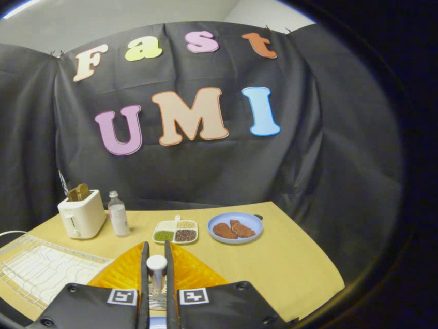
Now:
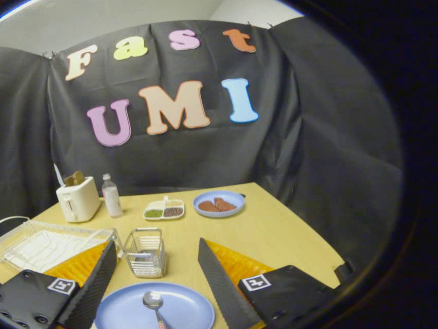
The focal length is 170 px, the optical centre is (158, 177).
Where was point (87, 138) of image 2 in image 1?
[95, 145]
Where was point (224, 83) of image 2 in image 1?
[244, 91]
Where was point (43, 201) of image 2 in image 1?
[46, 209]
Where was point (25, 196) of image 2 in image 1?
[26, 203]
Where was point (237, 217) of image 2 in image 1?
[254, 244]
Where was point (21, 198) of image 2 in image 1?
[22, 206]
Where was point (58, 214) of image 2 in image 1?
[60, 228]
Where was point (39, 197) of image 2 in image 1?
[41, 205]
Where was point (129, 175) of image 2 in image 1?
[138, 186]
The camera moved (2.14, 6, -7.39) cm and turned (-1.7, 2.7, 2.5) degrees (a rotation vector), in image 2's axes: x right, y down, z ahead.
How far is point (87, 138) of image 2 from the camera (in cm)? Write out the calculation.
Match in image 1: (95, 145)
Lens distortion: too large to triangulate
Depth ≈ 105.7 cm
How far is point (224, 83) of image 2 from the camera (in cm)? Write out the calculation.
Match in image 1: (244, 91)
Lens distortion: too large to triangulate
Depth ≈ 80.7 cm
